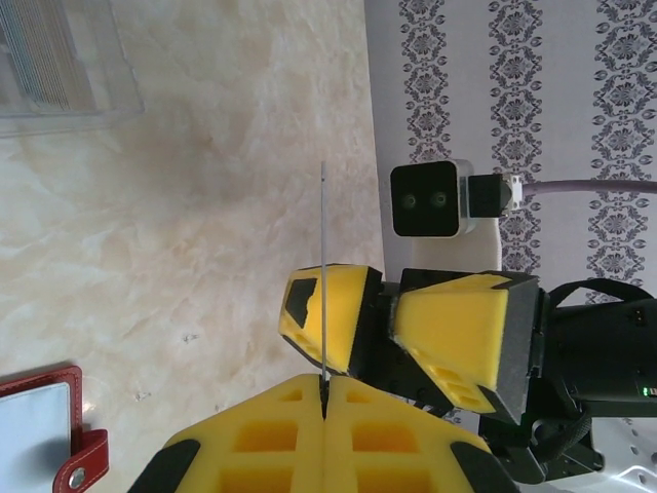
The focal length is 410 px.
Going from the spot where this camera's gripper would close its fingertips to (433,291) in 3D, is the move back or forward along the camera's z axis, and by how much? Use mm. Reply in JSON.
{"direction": "forward", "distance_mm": 49}

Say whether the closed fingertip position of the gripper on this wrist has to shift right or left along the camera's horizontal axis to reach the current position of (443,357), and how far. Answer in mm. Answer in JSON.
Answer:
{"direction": "right", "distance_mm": 40}

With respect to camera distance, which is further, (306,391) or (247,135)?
(247,135)

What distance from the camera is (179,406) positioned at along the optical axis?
29.9 cm

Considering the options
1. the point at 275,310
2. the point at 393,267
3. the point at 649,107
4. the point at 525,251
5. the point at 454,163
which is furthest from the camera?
the point at 393,267

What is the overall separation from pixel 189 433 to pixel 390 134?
69.1 centimetres

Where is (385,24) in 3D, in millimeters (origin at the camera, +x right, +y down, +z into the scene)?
(105, -371, 659)

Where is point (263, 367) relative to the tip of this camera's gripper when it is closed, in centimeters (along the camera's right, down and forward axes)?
(-5.7, 7.9, 29.7)

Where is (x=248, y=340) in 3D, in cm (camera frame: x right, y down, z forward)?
(-6.7, 8.3, 37.1)

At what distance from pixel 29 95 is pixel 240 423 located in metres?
0.224

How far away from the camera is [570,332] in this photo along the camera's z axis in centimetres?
22.8

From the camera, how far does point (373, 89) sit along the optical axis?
694 millimetres

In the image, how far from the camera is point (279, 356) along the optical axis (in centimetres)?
41.6

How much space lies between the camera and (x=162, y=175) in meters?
0.284

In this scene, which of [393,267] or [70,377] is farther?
[393,267]

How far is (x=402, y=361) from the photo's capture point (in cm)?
21.3

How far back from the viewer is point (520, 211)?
0.636 m

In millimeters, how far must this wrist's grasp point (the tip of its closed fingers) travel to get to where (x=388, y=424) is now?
26

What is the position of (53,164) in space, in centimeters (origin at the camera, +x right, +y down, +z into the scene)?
(-14.7, -4.7, 21.9)

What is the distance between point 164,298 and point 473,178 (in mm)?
218

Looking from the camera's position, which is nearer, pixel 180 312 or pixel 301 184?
pixel 180 312

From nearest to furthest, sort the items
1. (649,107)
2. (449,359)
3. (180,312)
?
(449,359), (180,312), (649,107)

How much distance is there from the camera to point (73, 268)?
9.01 inches

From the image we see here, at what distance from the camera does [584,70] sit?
556 millimetres

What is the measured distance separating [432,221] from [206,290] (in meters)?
0.191

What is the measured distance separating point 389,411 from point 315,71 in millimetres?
469

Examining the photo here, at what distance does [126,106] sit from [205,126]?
70mm
